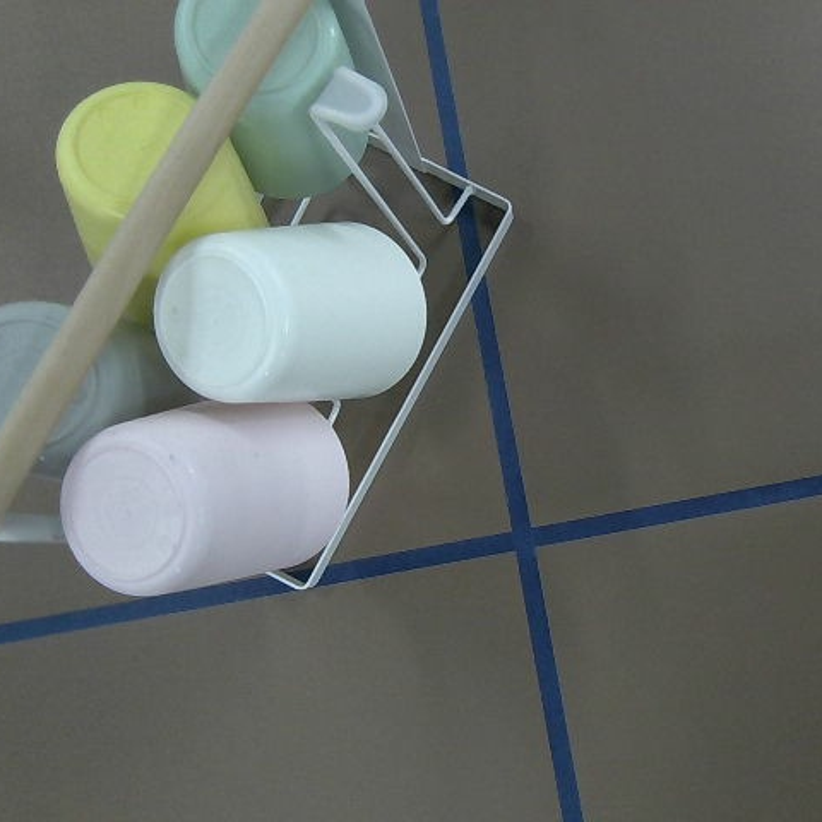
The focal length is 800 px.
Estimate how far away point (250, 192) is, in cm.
31.1
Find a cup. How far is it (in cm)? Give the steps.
Location: (201, 495)
Edge pixels: (63, 525), (346, 462)
Apparent span = √((346 - 63)² + (525 - 462)²) = 290 px
Real span ≈ 10.1 cm
Distance from the camera = focal length · real span / apparent span = 800 · 10.1 / 290 = 27.9 cm
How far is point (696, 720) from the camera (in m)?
0.392
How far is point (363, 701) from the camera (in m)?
0.400
